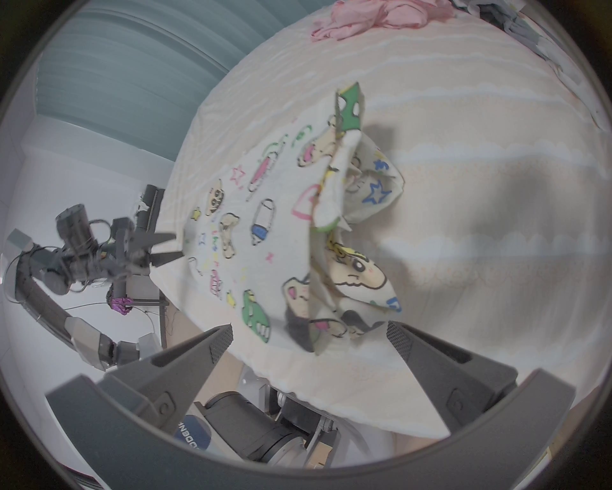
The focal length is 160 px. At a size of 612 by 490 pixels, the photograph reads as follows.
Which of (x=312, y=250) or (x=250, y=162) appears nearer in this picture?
(x=312, y=250)

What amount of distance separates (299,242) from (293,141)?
90mm

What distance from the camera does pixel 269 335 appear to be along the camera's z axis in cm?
10.8

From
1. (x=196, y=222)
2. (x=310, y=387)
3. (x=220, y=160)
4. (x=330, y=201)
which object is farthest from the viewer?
(x=220, y=160)

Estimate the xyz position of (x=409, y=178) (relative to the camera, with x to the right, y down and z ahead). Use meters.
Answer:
(0.082, -0.053, 0.111)

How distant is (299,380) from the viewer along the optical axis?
5.51 inches

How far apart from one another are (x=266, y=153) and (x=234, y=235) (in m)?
0.09

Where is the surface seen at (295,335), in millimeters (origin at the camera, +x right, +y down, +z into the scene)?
(-6, 55, 93)

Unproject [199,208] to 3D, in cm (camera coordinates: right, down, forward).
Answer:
(-16.5, -5.7, 22.5)

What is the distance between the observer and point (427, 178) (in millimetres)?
103

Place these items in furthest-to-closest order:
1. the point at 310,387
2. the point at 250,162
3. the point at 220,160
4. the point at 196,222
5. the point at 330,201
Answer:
the point at 220,160 → the point at 196,222 → the point at 250,162 → the point at 310,387 → the point at 330,201

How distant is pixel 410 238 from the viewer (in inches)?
4.22

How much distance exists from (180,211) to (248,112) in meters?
0.38

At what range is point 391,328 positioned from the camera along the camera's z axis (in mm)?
87

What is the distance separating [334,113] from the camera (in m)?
0.09

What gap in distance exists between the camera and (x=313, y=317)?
86mm

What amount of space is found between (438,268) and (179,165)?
42.07 inches

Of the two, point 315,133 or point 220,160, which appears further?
point 220,160

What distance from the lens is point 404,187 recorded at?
114 mm

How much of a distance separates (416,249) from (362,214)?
1.84 inches

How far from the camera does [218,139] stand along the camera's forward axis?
0.37m

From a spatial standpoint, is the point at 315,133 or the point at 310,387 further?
the point at 310,387

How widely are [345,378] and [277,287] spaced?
0.10 meters
